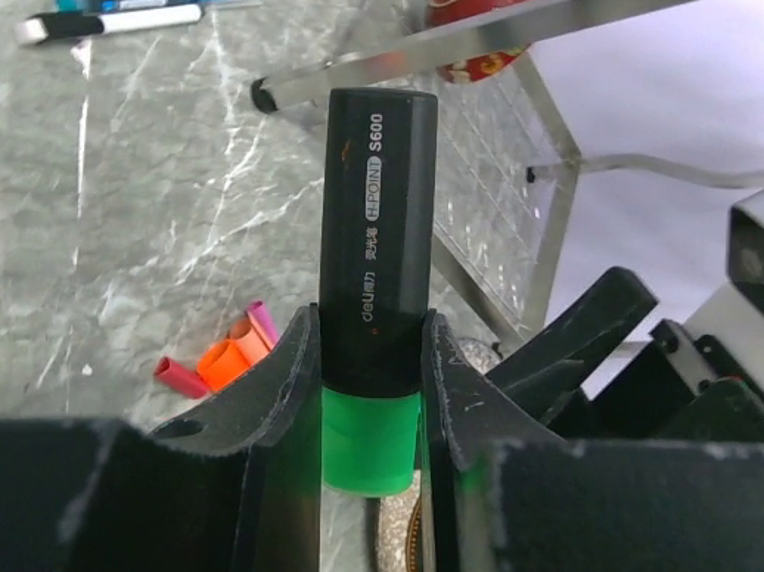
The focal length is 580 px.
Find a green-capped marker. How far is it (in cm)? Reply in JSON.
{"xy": [382, 130], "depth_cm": 11.6}
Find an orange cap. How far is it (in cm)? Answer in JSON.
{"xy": [221, 363], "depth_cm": 33.5}
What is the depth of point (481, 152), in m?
0.645
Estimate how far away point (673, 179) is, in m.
0.730
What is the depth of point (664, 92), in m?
0.746
